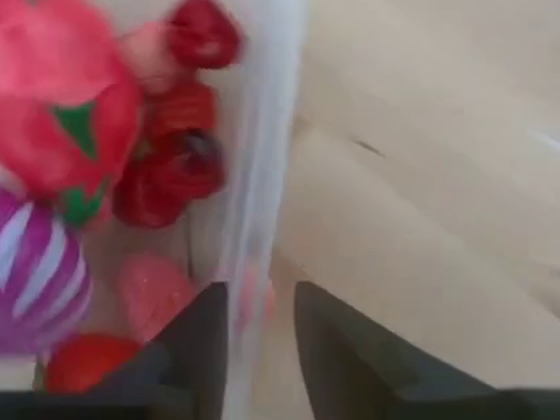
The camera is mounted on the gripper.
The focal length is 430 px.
1. What's the z-distance of point (x=482, y=330) from the camera? Roughly is fine.
around 15 centimeters
2. Point (x=374, y=392) is how far from the camera? Roughly is fine.
around 7 centimeters
3. Need to know if point (x=238, y=215) is further from the camera than point (x=212, y=346). Answer yes or no.
yes
4. What's the depth to point (x=322, y=308)? Roughly is fine.
around 9 centimeters
5. From where this photo was taken, how far away is point (x=347, y=136)? Roughly is fine.
around 15 centimeters
6. depth from camera for point (x=296, y=360)
Roughly is fine.
around 15 centimeters
